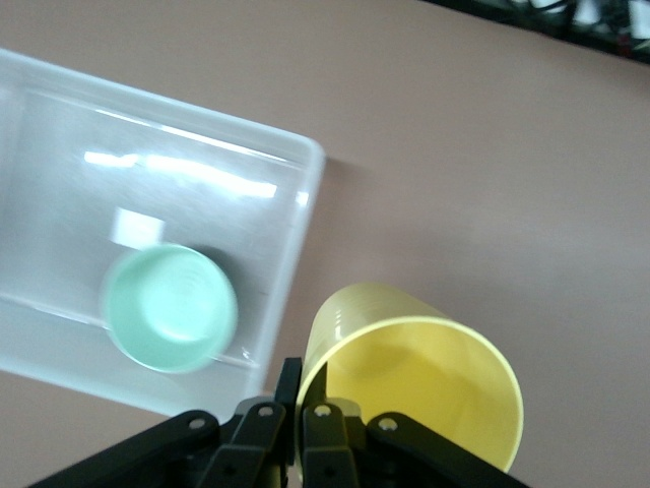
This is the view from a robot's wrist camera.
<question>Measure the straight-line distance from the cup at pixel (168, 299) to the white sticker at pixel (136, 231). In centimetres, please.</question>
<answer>7.5</answer>
